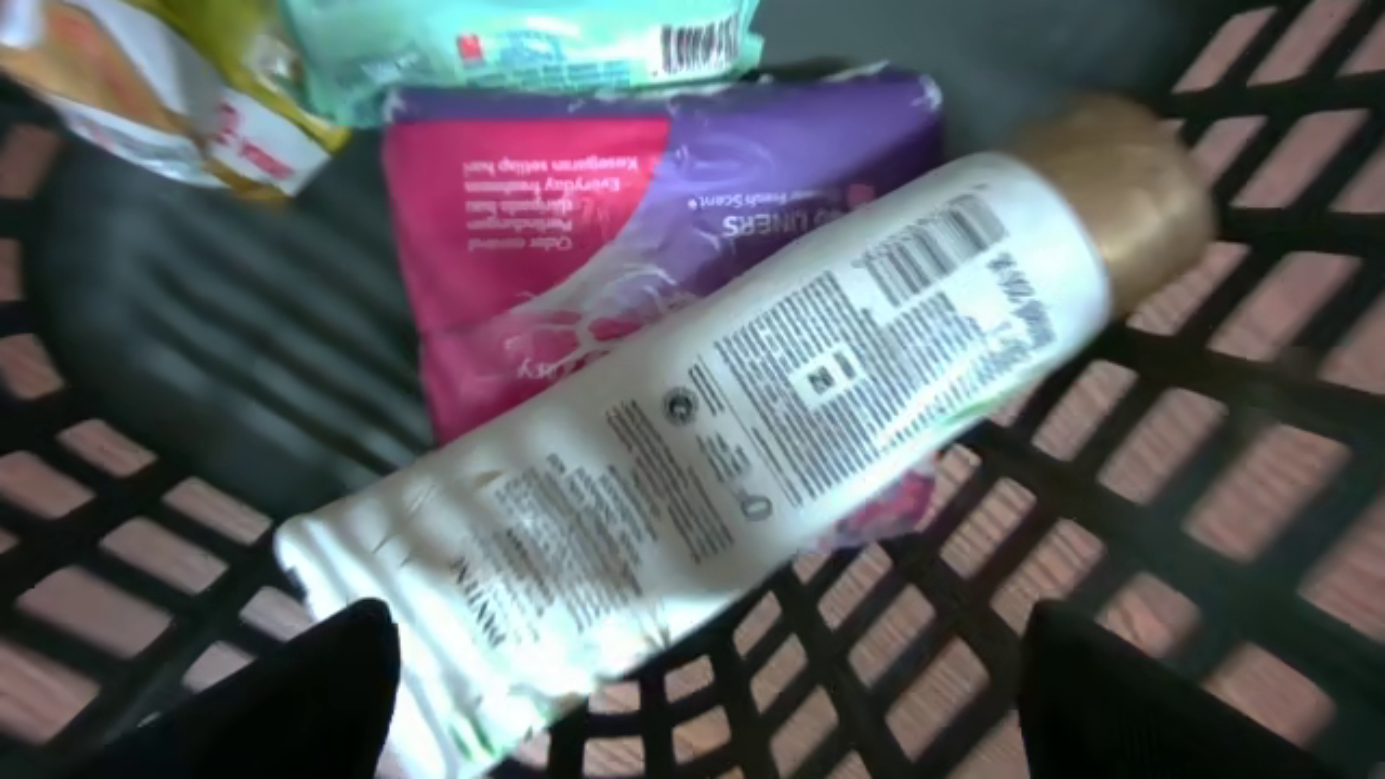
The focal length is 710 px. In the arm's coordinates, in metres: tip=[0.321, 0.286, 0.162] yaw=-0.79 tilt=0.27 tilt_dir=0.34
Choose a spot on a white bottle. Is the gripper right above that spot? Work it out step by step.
White bottle: at (736, 412)
Where the gripper would land: (660, 498)
Error right in the image ≈ 0.015 m
Error up in the image ≈ 0.018 m
Image right, in the arm's axes = (cos(yaw), sin(yaw)) = (cos(-0.79), sin(-0.79)) = (0.704, -0.710)
Image up, in the arm's axes = (-sin(yaw), cos(yaw)) = (0.710, 0.704)
Move = error right × image right + error up × image up = 0.015 × (0.704, -0.710) + 0.018 × (0.710, 0.704) = (0.023, 0.002) m
New position = tip + move = (0.321, 0.286) + (0.023, 0.002) = (0.344, 0.288) m
Distance to move = √(0.023² + 0.002²) = 0.023 m
Lined up (within 0.02 m)? 0.023 ≥ 0.02, so no
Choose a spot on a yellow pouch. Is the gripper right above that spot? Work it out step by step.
Yellow pouch: at (150, 87)
Where the gripper would land: (660, 498)
Error right in the image ≈ -0.103 m
Error up in the image ≈ 0.084 m
Image right, in the arm's axes = (cos(yaw), sin(yaw)) = (cos(-0.79), sin(-0.79)) = (0.704, -0.710)
Image up, in the arm's axes = (-sin(yaw), cos(yaw)) = (0.710, 0.704)
Move = error right × image right + error up × image up = -0.103 × (0.704, -0.710) + 0.084 × (0.710, 0.704) = (-0.013, 0.132) m
New position = tip + move = (0.321, 0.286) + (-0.013, 0.132) = (0.308, 0.418) m
Distance to move = √((-0.013)² + 0.132²) = 0.133 m
Lined up (within 0.02 m)? 0.133 ≥ 0.02, so no
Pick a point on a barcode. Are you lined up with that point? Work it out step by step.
Barcode: at (920, 258)
Where the gripper would land: (660, 498)
Error right in the image ≈ 0.051 m
Error up in the image ≈ 0.050 m
Image right, in the arm's axes = (cos(yaw), sin(yaw)) = (cos(-0.79), sin(-0.79)) = (0.704, -0.710)
Image up, in the arm's axes = (-sin(yaw), cos(yaw)) = (0.710, 0.704)
Move = error right × image right + error up × image up = 0.051 × (0.704, -0.710) + 0.050 × (0.710, 0.704) = (0.071, -0.001) m
New position = tip + move = (0.321, 0.286) + (0.071, -0.001) = (0.392, 0.285) m
Distance to move = √(0.071² + (-0.001)²) = 0.071 m
Lined up (within 0.02 m)? 0.071 ≥ 0.02, so no
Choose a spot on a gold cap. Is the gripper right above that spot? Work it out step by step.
Gold cap: at (1126, 185)
Where the gripper would land: (660, 498)
Error right in the image ≈ 0.090 m
Error up in the image ≈ 0.064 m
Image right, in the arm's axes = (cos(yaw), sin(yaw)) = (cos(-0.79), sin(-0.79)) = (0.704, -0.710)
Image up, in the arm's axes = (-sin(yaw), cos(yaw)) = (0.710, 0.704)
Move = error right × image right + error up × image up = 0.090 × (0.704, -0.710) + 0.064 × (0.710, 0.704) = (0.109, -0.019) m
New position = tip + move = (0.321, 0.286) + (0.109, -0.019) = (0.430, 0.267) m
Distance to move = √(0.109² + (-0.019)²) = 0.111 m
Lined up (within 0.02 m)? 0.111 ≥ 0.02, so no
